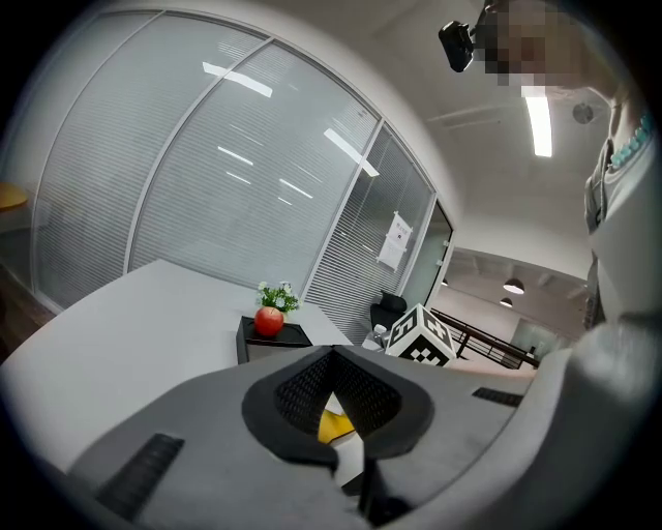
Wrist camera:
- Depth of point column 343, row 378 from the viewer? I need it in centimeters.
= 8.8
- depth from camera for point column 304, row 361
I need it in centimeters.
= 8.1
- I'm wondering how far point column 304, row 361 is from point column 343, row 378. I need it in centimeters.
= 3.0
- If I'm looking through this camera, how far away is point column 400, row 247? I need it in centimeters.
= 152.2
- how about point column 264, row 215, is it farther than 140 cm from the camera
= no
